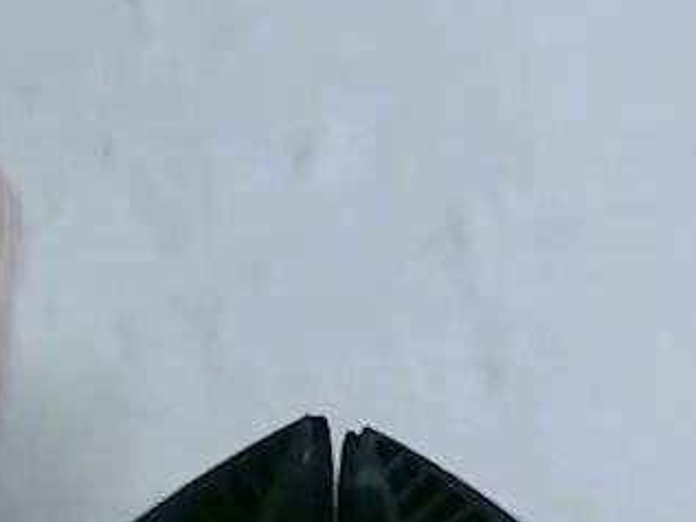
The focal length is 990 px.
sensor-to-point column 350, row 95 distance	10 inches
range to point column 167, row 330	9 inches
d(point column 60, row 174, point column 517, row 376)	5 inches
